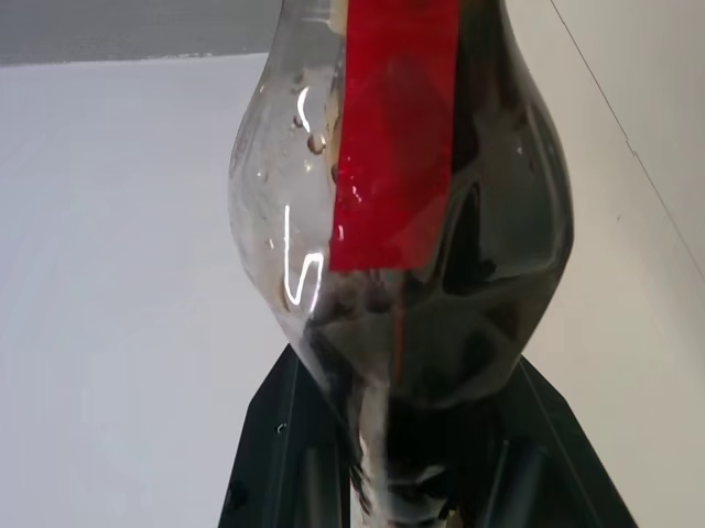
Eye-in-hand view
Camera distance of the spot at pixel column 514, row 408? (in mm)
69 mm.
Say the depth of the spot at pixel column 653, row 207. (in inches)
10.0 in.
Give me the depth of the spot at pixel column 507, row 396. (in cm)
7.1 cm.
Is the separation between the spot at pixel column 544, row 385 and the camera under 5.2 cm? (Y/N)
N.
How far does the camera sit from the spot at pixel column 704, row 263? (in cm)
22.7 cm.
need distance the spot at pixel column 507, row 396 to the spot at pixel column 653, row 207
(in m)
0.245 m.
